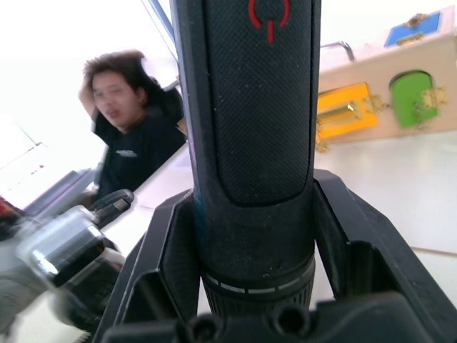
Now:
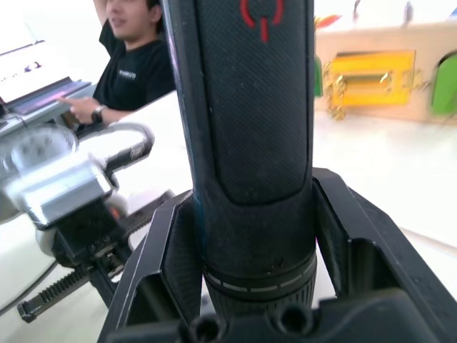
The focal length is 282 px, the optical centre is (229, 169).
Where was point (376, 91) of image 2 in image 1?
[347, 120]
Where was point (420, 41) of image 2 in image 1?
[367, 73]
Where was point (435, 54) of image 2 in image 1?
[384, 80]
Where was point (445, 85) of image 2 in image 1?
[402, 103]
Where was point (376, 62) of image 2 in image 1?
[337, 97]
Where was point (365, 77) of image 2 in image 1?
[332, 112]
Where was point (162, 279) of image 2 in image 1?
on the gripper
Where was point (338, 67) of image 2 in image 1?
hidden
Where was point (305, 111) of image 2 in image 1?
on the gripper
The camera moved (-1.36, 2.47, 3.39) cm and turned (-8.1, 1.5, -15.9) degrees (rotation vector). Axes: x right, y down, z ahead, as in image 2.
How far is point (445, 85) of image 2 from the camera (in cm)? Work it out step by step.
Match in image 1: (402, 103)
Lens distortion: small
Without the rotation = (402, 103) rotated by (8.1, -1.5, 15.9) degrees = (414, 112)
Shift in x = 414 - 445 = -31 px
Pixels from centre = 414 - 229 = 185 px
Depth = (focal length × move right - pixels from centre × move ahead) / shift = (282 × (-1.36) - 185 × 3.39) / (-31) = (-383.52 - 627.15) / (-31) = -1010.67 / (-31) = 32.6 cm
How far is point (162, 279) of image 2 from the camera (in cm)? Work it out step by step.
Match in image 1: it moves with the camera, so can't triangulate
Depth by eye ≈ 6.1 cm
